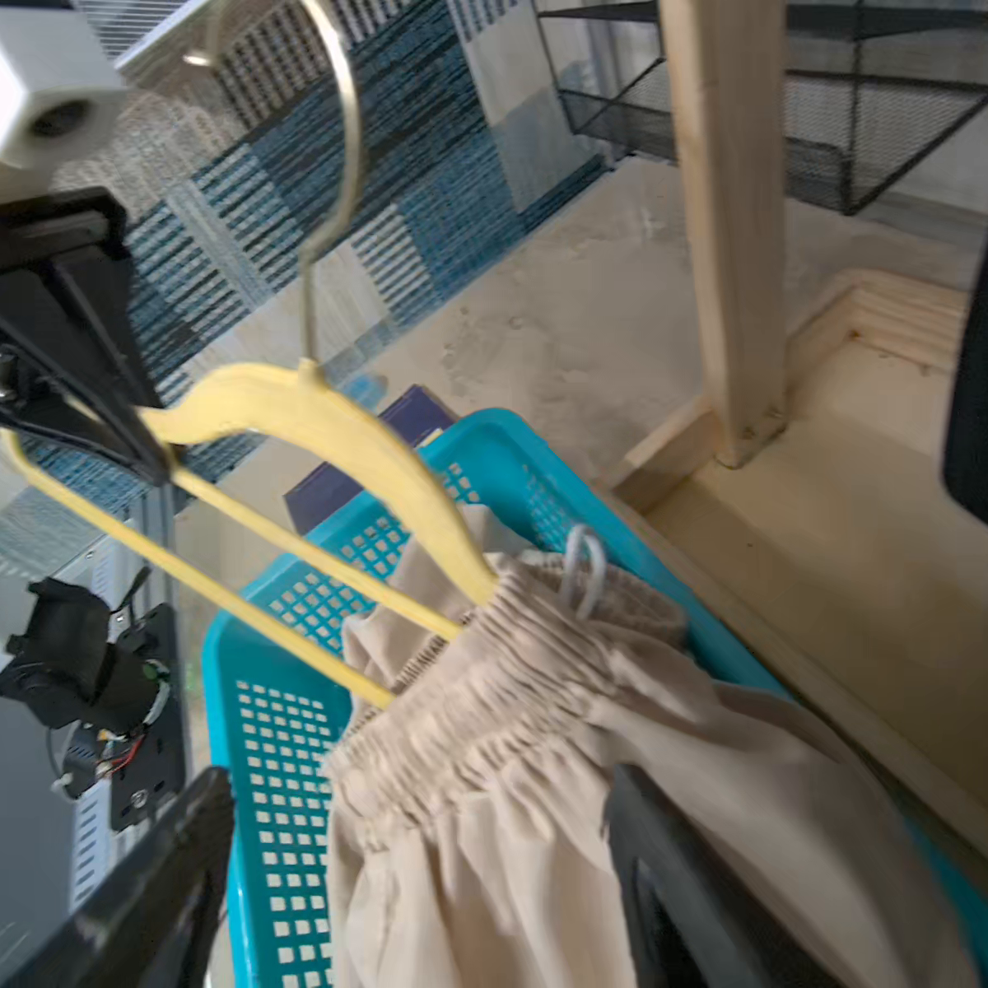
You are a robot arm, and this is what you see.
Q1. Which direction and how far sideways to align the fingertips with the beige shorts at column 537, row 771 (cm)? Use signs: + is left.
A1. -3.2

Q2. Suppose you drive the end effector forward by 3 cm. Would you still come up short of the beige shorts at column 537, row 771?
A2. Yes

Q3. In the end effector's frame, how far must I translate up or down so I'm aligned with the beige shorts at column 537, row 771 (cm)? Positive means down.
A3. 5.0

